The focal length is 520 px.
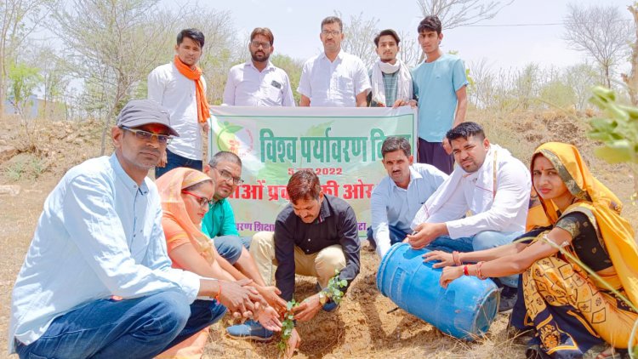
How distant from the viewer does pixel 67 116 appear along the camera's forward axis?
1163cm

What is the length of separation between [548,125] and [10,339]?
10.5 metres

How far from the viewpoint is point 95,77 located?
9.59 metres

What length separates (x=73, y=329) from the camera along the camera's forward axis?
6.97 ft

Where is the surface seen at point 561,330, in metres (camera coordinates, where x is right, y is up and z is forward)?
(1.19, -0.74, 2.55)

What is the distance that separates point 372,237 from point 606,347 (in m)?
1.98

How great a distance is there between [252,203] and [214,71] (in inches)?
359

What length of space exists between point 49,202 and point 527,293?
235 cm

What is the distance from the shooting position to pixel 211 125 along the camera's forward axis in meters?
5.17

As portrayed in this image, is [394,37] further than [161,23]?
No

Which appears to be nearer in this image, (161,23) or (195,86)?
(195,86)

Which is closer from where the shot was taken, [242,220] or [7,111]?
[242,220]

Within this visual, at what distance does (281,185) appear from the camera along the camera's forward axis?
207 inches

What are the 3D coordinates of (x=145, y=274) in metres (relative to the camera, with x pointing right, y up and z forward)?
(-0.74, -0.41, 2.22)

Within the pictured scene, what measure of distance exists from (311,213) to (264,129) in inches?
75.4

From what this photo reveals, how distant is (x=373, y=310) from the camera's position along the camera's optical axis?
13.2 feet

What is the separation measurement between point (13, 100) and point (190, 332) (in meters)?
12.5

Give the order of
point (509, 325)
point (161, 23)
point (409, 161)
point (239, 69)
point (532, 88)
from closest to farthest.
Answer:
point (509, 325) → point (409, 161) → point (239, 69) → point (161, 23) → point (532, 88)

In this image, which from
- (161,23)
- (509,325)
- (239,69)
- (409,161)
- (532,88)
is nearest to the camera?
(509,325)

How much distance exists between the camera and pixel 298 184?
11.2 ft

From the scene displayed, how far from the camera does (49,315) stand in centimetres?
212

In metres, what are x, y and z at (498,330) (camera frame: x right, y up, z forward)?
(1.11, -0.93, 3.20)

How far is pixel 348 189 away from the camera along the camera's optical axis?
5.29 metres
